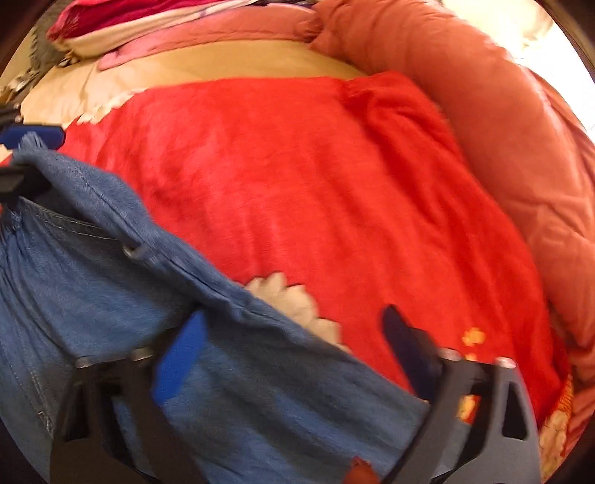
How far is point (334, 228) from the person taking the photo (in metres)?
0.155

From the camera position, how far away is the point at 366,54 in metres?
0.310

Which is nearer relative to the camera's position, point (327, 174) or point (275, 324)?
point (275, 324)

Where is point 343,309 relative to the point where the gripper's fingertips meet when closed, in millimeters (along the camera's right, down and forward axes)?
(28, 2, 2)

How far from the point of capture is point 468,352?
0.454 ft

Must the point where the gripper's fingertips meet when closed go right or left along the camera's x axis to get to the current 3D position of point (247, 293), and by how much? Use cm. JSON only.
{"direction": "left", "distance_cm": 2.1}

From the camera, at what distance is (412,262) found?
162mm

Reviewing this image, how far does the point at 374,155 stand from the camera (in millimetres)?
207

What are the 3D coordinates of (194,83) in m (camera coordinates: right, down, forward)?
(-0.106, -0.169, 0.178)

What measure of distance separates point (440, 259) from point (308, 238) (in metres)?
0.124

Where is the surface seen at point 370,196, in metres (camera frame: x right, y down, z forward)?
(0.062, -0.041, 0.179)

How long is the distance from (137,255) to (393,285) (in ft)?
0.507

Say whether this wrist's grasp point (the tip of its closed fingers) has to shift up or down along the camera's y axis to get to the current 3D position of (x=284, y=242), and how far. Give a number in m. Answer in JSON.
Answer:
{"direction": "up", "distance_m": 0.038}

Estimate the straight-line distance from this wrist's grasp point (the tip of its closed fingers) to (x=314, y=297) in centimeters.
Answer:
1.2

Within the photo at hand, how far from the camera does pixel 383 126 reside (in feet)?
0.710

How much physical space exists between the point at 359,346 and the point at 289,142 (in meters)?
0.162

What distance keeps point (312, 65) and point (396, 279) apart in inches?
15.73

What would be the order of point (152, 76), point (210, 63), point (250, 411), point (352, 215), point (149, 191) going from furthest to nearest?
point (210, 63) > point (152, 76) > point (352, 215) > point (149, 191) > point (250, 411)

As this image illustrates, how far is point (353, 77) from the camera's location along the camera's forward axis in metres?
0.333

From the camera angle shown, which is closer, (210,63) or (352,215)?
(352,215)

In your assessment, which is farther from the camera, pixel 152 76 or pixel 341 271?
pixel 152 76

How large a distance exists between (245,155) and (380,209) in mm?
115

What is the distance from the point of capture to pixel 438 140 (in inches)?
8.14

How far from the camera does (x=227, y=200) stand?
139 millimetres

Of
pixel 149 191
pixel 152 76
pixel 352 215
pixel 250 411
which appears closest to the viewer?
pixel 250 411

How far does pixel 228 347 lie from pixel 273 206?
91 millimetres

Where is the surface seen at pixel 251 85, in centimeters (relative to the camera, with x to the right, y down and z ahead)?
(-4.7, -17.1, 19.7)
